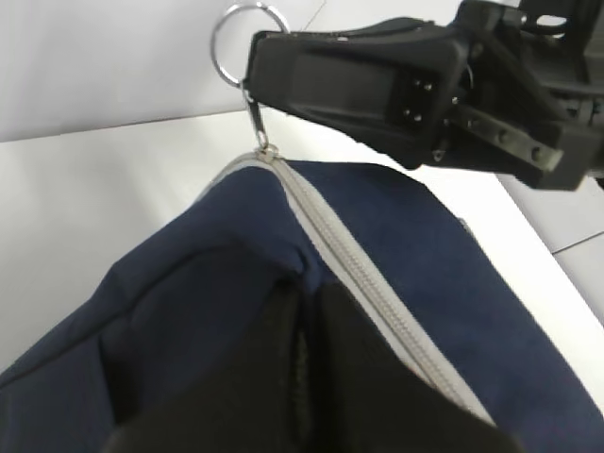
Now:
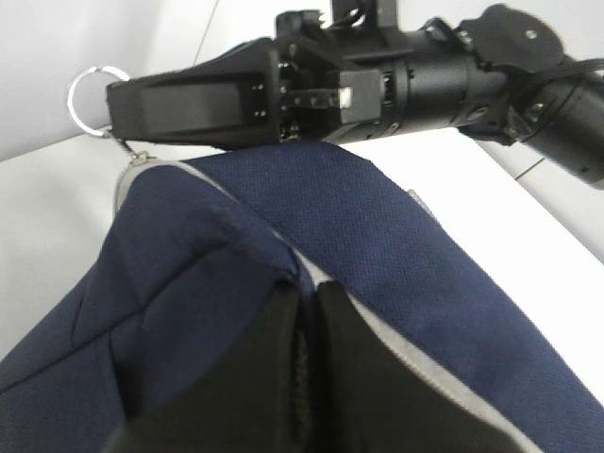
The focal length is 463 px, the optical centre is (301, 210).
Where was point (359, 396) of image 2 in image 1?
on the gripper
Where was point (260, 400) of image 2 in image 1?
on the gripper
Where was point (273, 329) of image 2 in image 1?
on the gripper
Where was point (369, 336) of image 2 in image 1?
on the gripper
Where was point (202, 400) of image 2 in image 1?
on the gripper
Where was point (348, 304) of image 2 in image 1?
on the gripper
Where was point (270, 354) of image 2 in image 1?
on the gripper
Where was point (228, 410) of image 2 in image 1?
on the gripper
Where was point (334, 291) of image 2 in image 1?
on the gripper
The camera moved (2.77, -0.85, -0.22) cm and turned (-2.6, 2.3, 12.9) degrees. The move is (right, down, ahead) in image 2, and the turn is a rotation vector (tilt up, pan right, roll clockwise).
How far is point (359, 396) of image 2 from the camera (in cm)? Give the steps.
In image 1: it moves with the camera, so can't triangulate
Estimated depth ~ 6.8 cm
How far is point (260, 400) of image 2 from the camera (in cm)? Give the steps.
In image 1: it moves with the camera, so can't triangulate
Estimated depth ~ 6.6 cm
